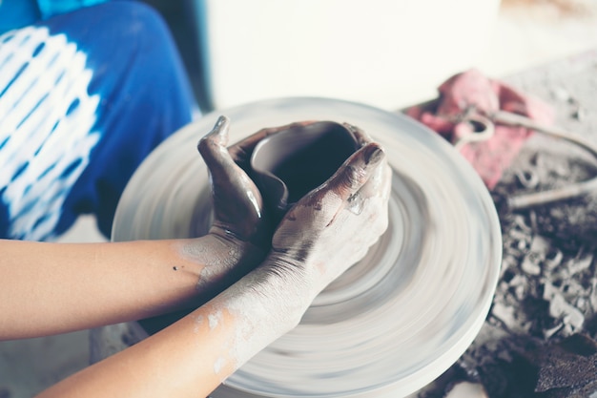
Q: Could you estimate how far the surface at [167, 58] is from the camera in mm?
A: 851
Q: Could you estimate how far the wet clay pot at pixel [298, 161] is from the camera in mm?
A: 694
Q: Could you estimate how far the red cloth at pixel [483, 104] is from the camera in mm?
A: 918
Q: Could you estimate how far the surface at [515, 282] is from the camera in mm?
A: 748
